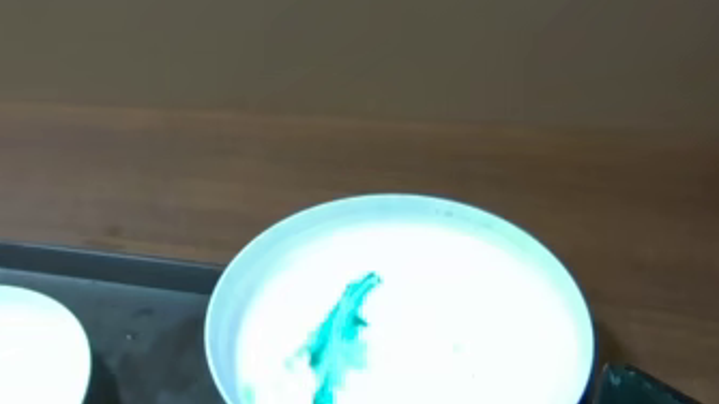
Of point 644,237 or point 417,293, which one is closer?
point 417,293

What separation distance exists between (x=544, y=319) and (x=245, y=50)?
386 millimetres

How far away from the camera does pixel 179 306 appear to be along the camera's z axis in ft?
1.333

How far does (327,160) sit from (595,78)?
0.225m

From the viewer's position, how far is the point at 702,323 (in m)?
0.398

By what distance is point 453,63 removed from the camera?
0.601 m

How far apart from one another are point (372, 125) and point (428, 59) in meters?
0.076

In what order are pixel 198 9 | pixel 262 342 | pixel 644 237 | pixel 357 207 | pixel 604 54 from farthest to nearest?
1. pixel 198 9
2. pixel 604 54
3. pixel 644 237
4. pixel 357 207
5. pixel 262 342

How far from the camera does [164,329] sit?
388mm

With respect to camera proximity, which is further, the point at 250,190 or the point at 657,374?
the point at 250,190

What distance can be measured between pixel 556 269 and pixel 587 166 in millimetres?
205

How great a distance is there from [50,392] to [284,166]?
0.273 m

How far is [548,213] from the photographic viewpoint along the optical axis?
495 mm

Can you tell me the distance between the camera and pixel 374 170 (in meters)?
0.553

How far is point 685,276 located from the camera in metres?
0.433

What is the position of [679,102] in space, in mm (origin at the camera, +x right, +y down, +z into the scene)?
(249, -81, 584)

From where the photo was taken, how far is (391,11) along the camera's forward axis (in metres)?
0.586

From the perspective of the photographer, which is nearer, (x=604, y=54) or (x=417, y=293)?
(x=417, y=293)

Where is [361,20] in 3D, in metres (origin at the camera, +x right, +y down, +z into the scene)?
(0.001, -0.156, 0.596)

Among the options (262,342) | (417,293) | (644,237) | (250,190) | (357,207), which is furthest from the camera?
(250,190)

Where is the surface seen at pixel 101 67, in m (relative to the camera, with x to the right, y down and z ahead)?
(-0.261, -0.136, 0.671)

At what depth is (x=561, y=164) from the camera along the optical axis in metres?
0.553

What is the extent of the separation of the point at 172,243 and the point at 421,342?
0.195 meters
